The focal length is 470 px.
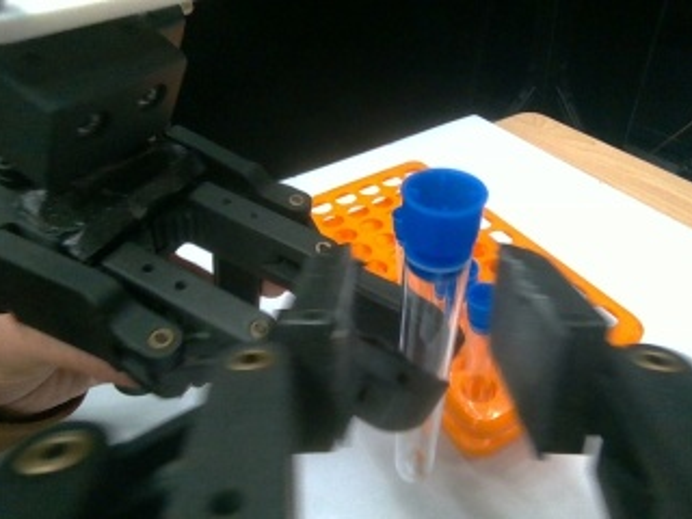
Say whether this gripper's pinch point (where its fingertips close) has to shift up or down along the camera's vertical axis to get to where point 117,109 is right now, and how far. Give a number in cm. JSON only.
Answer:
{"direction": "up", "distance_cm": 4.5}

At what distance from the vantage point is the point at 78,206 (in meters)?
0.13

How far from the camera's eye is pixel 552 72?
1424 mm

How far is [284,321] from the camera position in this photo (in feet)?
0.25

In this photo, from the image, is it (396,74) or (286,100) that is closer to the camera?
(286,100)

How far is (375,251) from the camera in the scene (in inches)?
13.23

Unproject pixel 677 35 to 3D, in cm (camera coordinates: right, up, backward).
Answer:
(90.1, 60.8, -120.6)

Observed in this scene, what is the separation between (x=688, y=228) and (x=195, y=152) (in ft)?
1.33

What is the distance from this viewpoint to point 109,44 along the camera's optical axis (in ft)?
0.41

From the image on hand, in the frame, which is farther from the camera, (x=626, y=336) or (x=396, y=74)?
(x=396, y=74)

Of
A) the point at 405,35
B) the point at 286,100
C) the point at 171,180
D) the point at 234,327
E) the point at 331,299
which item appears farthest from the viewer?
the point at 405,35

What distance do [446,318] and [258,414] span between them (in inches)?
2.10

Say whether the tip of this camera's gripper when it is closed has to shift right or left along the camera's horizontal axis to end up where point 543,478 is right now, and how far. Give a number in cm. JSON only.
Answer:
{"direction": "right", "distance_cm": 9.0}

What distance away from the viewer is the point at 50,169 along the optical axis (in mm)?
124

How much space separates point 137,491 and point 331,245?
0.290 feet

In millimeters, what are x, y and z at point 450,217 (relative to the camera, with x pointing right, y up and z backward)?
(19, 7, -82)

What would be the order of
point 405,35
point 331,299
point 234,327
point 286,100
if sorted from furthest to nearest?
point 405,35, point 286,100, point 234,327, point 331,299

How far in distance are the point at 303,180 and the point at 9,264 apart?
0.41 m

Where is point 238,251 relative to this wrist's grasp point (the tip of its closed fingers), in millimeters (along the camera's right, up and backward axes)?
(-49, 9, -37)

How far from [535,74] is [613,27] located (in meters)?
0.24

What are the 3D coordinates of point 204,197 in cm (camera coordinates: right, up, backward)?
(-4.2, 1.9, -14.5)

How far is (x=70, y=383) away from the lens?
184 mm

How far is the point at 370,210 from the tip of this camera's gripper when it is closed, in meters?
0.27

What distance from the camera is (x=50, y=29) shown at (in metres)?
0.11

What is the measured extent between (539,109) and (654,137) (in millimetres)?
356

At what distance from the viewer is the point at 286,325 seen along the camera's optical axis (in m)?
0.08

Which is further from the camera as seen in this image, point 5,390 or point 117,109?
point 5,390
